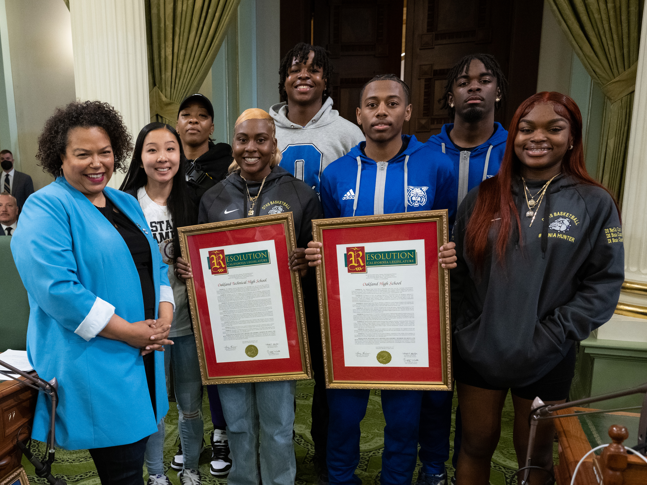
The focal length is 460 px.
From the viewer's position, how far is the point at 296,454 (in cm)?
253

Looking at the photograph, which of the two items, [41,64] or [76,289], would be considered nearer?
[76,289]

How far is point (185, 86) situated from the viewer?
417 cm

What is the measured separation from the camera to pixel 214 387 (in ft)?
8.60

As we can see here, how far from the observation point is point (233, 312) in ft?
6.12

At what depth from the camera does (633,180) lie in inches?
109

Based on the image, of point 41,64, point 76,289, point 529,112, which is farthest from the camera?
point 41,64

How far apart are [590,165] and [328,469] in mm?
3913

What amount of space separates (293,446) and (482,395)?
3.82ft

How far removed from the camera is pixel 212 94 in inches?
211

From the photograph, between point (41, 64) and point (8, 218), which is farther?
point (41, 64)

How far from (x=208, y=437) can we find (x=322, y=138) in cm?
193

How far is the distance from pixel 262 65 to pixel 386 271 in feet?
14.2

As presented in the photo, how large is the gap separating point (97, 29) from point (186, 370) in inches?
103

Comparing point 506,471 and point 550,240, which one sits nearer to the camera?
point 550,240

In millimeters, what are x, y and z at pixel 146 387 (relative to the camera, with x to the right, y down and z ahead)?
(-596, 489, 1544)

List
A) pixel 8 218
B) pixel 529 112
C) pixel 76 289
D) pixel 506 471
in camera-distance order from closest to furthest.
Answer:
pixel 76 289 → pixel 529 112 → pixel 506 471 → pixel 8 218

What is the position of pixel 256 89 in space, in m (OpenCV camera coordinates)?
(-0.80, -1.82, 5.44)

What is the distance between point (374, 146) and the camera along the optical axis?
196 cm

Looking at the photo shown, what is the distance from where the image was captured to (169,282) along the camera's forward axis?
77.6 inches

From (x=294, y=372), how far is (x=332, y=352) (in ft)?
0.58

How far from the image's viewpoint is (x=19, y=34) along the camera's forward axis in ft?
18.5

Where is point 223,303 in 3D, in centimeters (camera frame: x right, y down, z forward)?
(-41, 25, 187)
